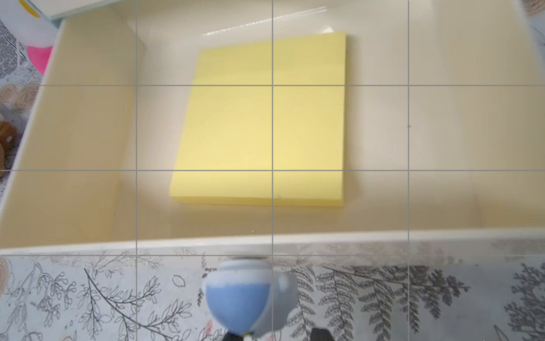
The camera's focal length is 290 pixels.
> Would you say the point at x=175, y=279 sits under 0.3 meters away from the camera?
Yes
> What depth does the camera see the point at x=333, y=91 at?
0.134 meters
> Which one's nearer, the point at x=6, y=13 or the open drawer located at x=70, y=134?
The open drawer located at x=70, y=134
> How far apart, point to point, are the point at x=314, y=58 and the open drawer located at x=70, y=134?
0.115 meters
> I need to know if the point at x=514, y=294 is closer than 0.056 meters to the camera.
No
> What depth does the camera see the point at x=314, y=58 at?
0.143 meters
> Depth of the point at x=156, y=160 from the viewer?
0.154 meters
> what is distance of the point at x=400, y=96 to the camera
0.134 meters
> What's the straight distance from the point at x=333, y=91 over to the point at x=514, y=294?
0.124 meters
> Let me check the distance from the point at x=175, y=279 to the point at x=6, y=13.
0.267 meters
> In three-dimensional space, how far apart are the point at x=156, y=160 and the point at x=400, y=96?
0.124 meters
